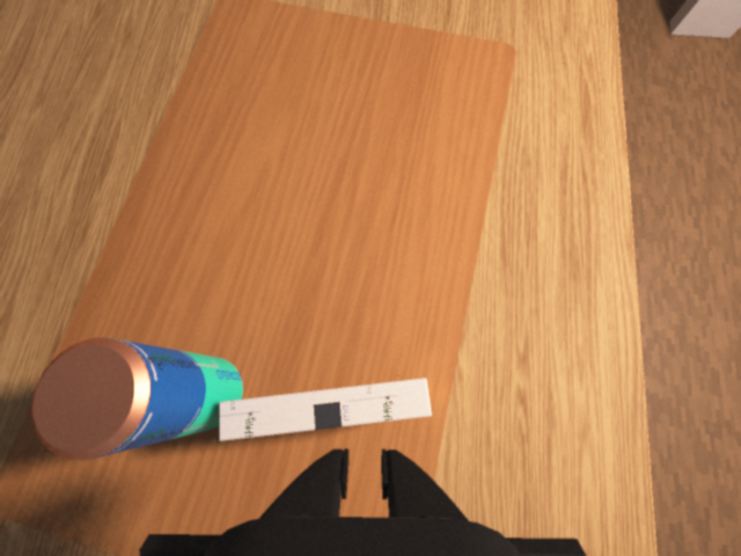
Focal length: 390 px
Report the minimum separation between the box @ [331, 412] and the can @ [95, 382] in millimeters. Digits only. 5
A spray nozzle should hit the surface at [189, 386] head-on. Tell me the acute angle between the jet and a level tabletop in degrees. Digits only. 0
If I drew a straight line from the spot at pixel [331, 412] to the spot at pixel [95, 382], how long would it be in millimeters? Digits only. 123
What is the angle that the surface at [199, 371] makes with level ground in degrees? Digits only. 90
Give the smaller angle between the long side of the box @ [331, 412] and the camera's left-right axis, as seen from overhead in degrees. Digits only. 6
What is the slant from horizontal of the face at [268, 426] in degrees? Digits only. 0
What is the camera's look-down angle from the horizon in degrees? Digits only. 74
